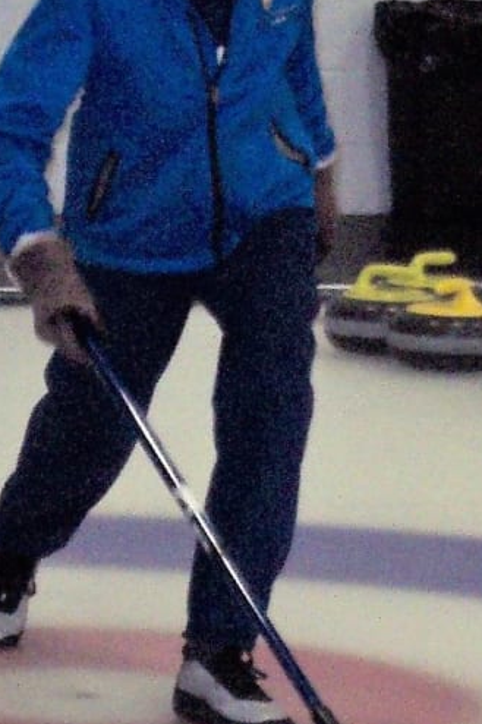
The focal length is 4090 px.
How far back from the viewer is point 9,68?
4868 millimetres

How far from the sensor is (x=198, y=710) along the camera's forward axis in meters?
4.98

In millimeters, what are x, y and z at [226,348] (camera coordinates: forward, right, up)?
(5049, -18, 17)

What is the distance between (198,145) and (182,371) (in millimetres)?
4151

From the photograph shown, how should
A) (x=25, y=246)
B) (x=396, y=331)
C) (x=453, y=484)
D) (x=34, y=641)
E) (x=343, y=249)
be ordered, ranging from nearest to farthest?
1. (x=25, y=246)
2. (x=34, y=641)
3. (x=453, y=484)
4. (x=396, y=331)
5. (x=343, y=249)

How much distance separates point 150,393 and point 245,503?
43 centimetres

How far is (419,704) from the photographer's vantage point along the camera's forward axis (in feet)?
16.8

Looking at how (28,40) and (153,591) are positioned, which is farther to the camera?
(153,591)

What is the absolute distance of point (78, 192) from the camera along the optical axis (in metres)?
5.10

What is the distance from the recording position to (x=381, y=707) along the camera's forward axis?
16.7ft

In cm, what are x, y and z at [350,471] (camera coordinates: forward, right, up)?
(743, 20, -20)

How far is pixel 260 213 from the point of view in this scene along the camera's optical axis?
504 centimetres

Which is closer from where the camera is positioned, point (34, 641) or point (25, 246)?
point (25, 246)

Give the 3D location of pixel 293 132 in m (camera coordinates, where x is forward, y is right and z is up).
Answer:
(5.16, 0.07, 0.29)

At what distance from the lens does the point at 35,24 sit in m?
4.88

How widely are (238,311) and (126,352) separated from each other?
16 cm

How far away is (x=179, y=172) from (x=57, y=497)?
1.94 ft

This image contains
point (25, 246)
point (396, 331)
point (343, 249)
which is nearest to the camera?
point (25, 246)

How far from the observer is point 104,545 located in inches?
254

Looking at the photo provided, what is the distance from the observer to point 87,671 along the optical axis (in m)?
5.34

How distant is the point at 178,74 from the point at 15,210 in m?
0.33

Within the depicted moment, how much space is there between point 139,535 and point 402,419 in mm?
1799

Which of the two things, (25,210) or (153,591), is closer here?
(25,210)
